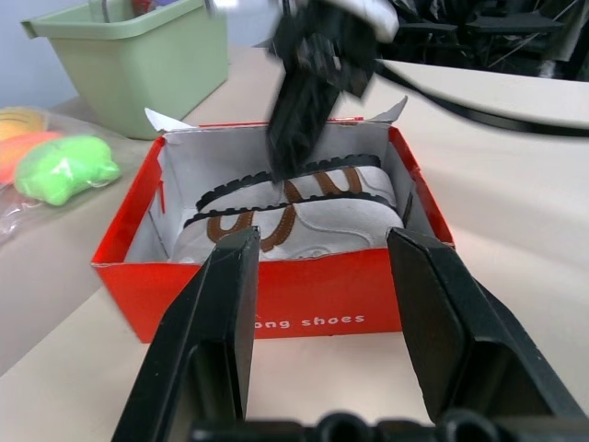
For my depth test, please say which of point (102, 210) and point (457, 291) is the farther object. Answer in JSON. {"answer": "point (102, 210)"}
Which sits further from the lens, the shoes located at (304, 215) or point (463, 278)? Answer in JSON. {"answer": "shoes located at (304, 215)"}
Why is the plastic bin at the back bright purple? The plastic bin at the back is actually light green, not purple.
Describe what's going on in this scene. A black gripper is pointed at an open red box holding a pair of white shoes with brown stripes and dark soles, on a pale tabletop. Another dark device with a cable hangs over the box. To the left are a light green bin and some yellow, orange and bright green items in clear plastic.
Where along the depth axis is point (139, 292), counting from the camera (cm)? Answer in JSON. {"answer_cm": 18.2}
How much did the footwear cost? Can't tell from the photo.
